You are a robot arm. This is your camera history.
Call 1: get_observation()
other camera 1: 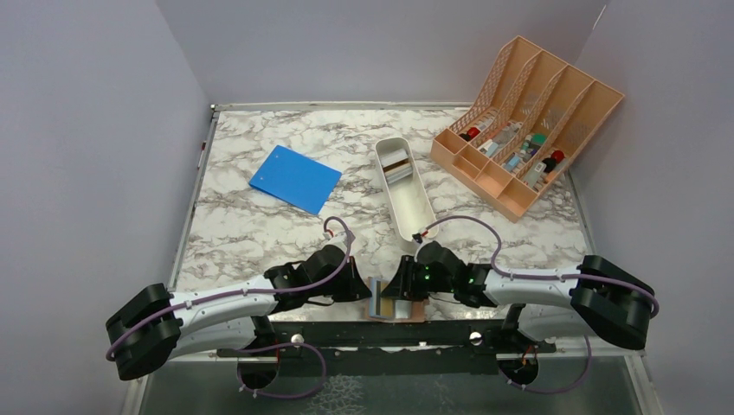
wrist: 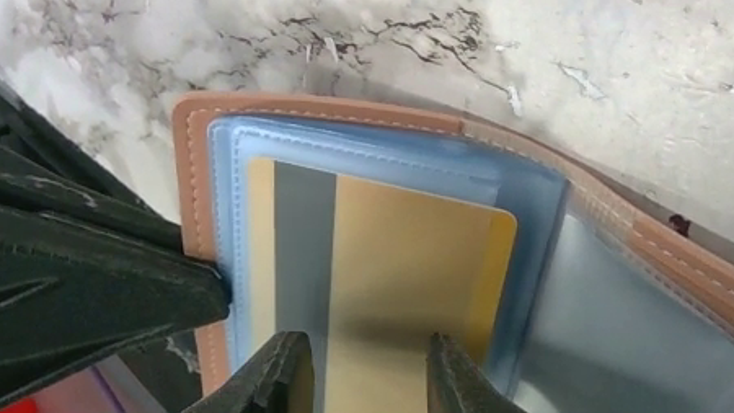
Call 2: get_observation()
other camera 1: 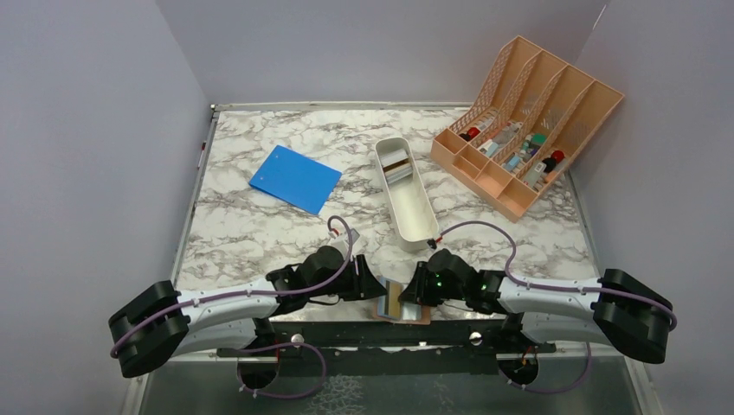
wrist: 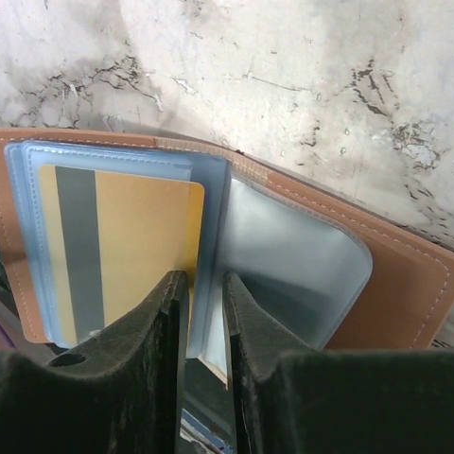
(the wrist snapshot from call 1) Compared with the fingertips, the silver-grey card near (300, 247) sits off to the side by 0.5 inches to the left.
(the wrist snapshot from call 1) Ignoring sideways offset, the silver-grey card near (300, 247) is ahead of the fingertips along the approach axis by 0.6 inches.
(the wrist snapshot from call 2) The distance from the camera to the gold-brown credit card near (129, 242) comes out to 5.7 inches.
